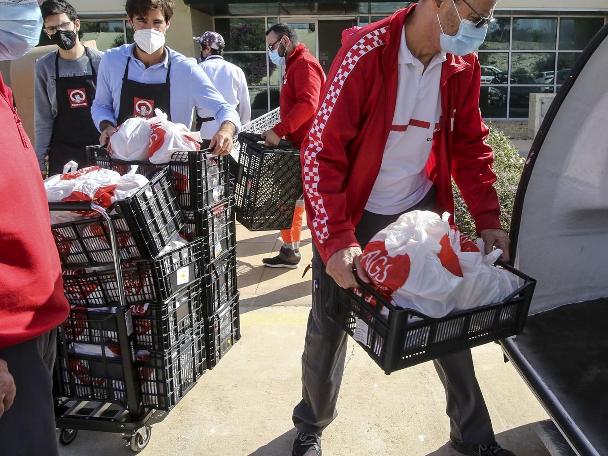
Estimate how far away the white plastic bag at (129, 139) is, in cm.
275.8
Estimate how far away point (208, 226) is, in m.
2.85
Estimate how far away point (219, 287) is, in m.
2.97
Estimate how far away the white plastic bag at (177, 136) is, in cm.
275.6
